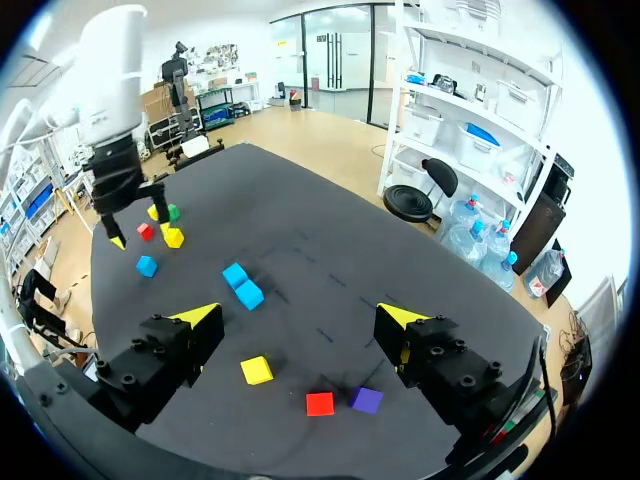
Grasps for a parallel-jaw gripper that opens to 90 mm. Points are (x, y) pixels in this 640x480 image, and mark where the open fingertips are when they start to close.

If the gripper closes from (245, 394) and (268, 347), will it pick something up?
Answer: Yes

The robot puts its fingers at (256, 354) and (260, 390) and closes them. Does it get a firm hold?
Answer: Yes

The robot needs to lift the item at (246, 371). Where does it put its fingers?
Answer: [[241, 377], [278, 366]]

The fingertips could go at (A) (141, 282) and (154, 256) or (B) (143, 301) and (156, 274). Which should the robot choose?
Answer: A

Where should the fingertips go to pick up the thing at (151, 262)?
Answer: [[136, 271], [163, 266]]

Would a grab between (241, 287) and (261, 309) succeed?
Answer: Yes

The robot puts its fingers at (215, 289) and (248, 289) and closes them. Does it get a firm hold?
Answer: No

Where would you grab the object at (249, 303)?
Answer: [[234, 298], [269, 299]]

